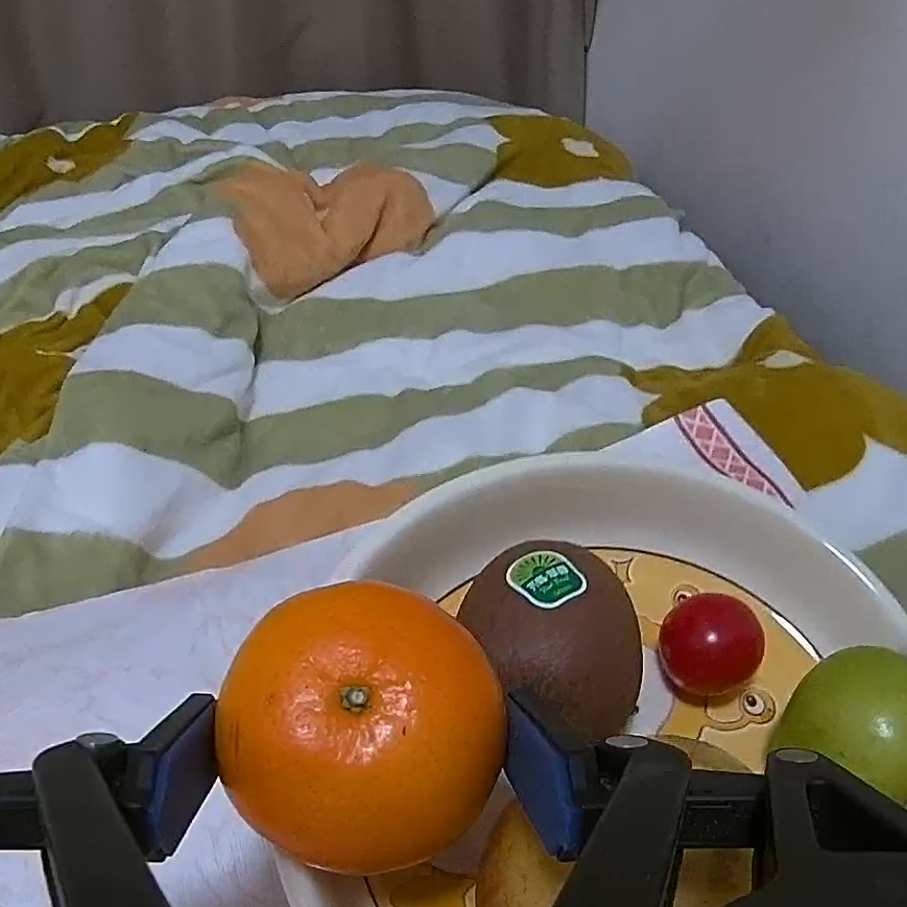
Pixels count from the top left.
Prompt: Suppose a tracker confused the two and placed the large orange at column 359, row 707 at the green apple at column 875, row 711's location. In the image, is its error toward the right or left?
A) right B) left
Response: A

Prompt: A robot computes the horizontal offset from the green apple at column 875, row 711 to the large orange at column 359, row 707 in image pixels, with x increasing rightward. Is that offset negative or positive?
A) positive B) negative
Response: B

